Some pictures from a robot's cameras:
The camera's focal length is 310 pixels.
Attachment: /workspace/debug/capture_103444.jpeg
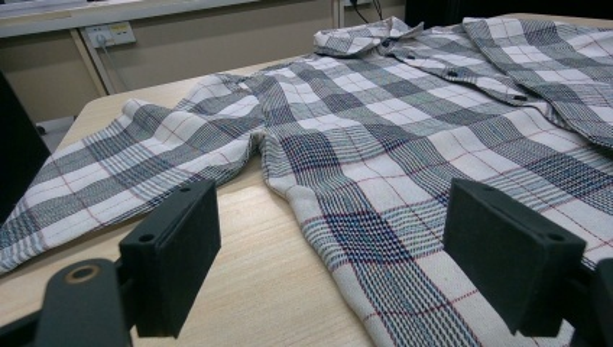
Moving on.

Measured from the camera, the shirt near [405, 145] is 23.5 centimetres away.
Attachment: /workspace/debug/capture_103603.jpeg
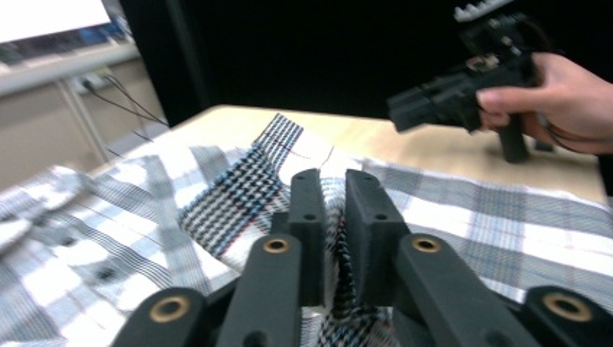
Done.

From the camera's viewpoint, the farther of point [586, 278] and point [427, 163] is point [427, 163].
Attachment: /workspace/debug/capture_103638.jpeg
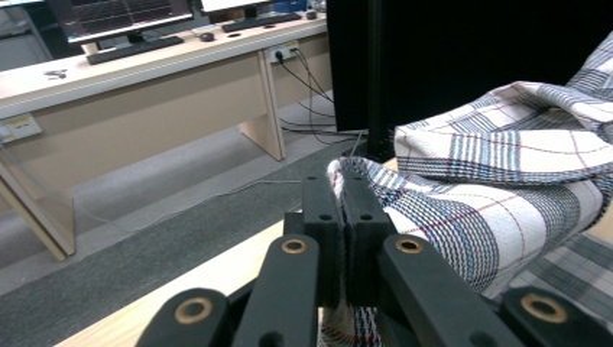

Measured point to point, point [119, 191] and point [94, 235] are 36.3 centimetres apart.
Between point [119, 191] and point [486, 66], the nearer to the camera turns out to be point [486, 66].
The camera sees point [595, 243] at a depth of 40.7 centimetres.
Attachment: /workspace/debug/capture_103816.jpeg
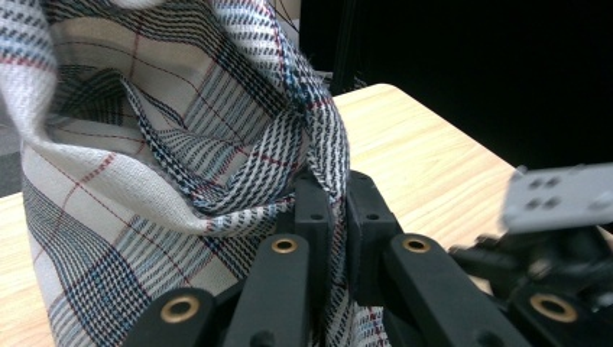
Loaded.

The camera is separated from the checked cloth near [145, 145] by 14.5 centimetres.
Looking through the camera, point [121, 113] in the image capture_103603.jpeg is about 157.9 centimetres away.
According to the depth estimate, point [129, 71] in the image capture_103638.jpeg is 127.7 centimetres from the camera.
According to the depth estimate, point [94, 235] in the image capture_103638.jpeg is 158.7 centimetres from the camera.
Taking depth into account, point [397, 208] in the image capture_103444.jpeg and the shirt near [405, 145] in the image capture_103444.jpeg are 6.8 centimetres apart.
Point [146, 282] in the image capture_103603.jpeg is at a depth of 25.9 centimetres.
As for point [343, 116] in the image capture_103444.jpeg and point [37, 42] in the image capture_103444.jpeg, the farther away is point [37, 42] in the image capture_103444.jpeg.
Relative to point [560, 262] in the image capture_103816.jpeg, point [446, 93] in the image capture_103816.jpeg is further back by 102.6 centimetres.
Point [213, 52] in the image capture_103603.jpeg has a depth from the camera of 144.5 centimetres.
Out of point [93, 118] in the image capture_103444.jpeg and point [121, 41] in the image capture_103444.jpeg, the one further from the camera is point [121, 41] in the image capture_103444.jpeg.
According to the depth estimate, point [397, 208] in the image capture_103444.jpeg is 18.5 centimetres from the camera.
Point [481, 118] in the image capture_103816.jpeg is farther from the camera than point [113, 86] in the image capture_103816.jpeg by 95.8 centimetres.
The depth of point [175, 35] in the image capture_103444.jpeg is 142.5 centimetres.
